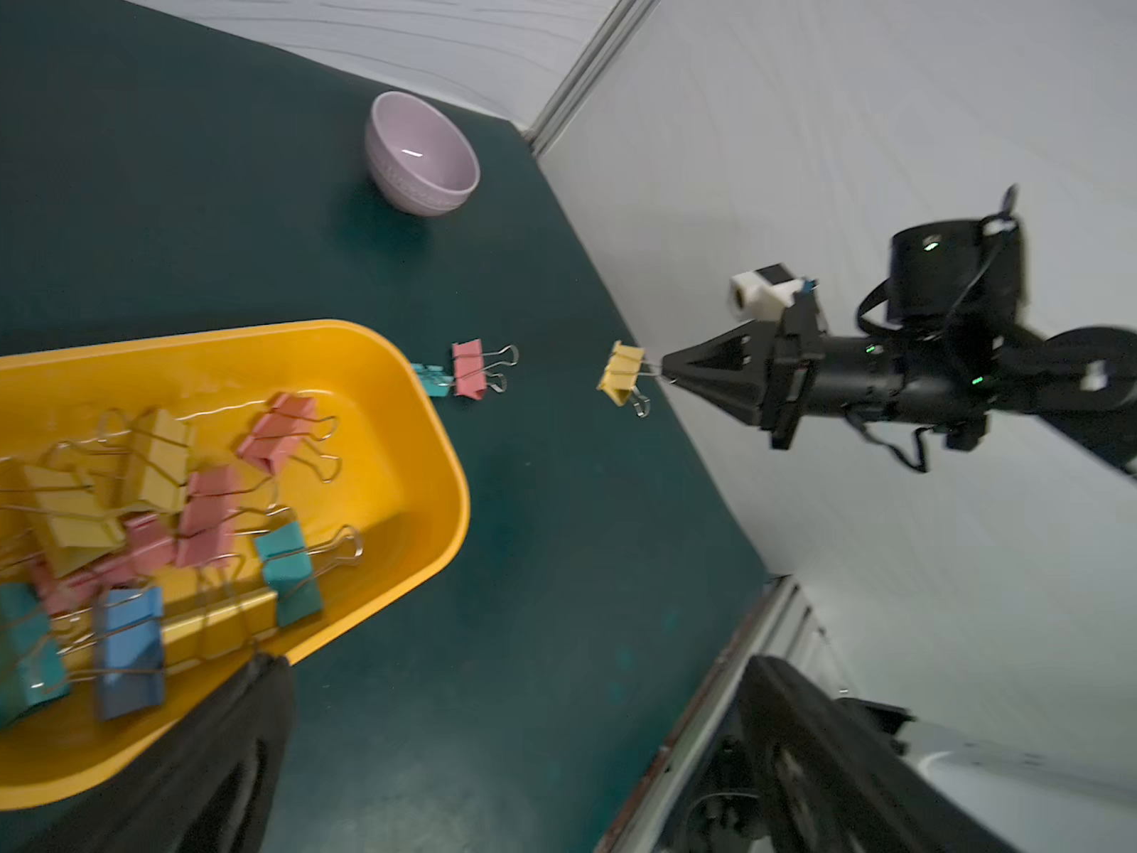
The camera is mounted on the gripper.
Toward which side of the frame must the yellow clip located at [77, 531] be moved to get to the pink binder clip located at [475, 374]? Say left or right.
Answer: right
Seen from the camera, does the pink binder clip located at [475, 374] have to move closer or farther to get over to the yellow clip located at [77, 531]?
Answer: closer
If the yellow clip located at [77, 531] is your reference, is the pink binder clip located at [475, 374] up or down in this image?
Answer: up
